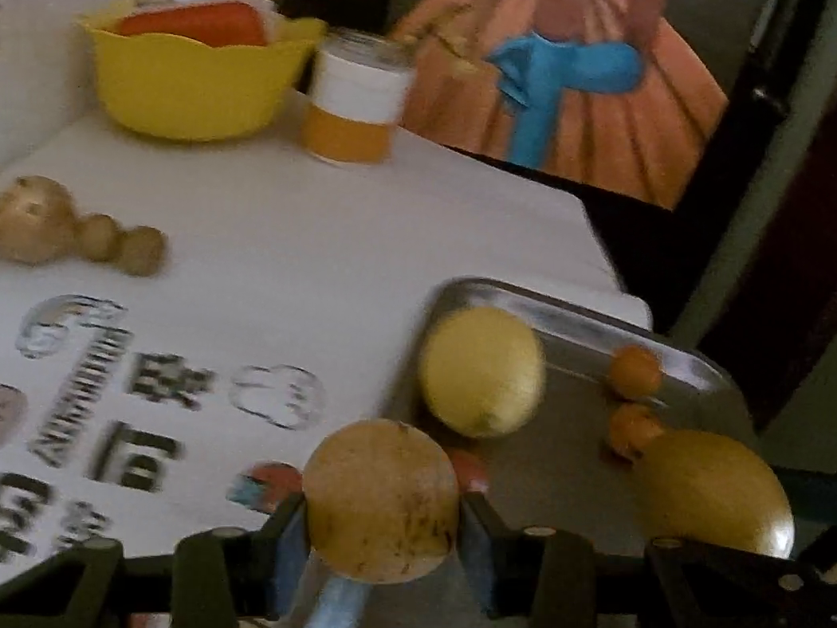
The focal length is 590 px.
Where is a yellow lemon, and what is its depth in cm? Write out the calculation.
Location: (481, 363)
Opposite edges: (481, 307), (481, 437)
Size in pixels = 437 − 307 = 130 px
Real size ≈ 5.7 cm
Depth = focal length × real size ÷ size in pixels = 590 × 5.7 ÷ 130 = 25.9 cm
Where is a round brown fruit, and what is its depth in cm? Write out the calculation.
Location: (379, 485)
Opposite edges: (371, 420), (392, 583)
Size in pixels = √((392 − 371)² + (583 − 420)²) = 164 px
Real size ≈ 4.2 cm
Depth = focal length × real size ÷ size in pixels = 590 × 4.2 ÷ 164 = 15.1 cm
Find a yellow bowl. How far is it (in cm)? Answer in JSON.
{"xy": [167, 86], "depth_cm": 37.4}
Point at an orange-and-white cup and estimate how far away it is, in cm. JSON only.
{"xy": [362, 82], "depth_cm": 42.2}
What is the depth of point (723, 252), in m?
0.993
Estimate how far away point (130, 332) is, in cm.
26.6
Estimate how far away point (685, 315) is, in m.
1.096
